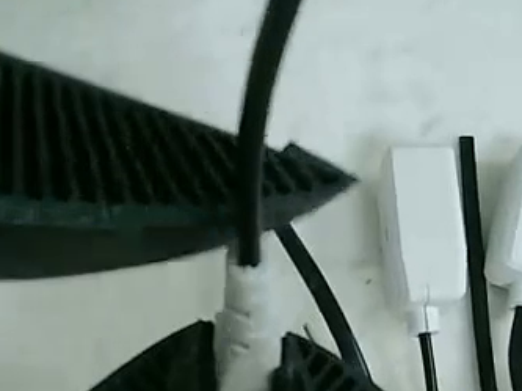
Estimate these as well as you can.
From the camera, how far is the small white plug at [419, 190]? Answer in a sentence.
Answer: The picture puts the small white plug at [419, 190] at a depth of 8.8 inches.
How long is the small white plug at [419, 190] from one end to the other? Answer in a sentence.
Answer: The length of the small white plug at [419, 190] is about 2.4 inches.
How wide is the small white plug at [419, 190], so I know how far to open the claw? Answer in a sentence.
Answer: The small white plug at [419, 190] is approximately 1.0 inches in width.
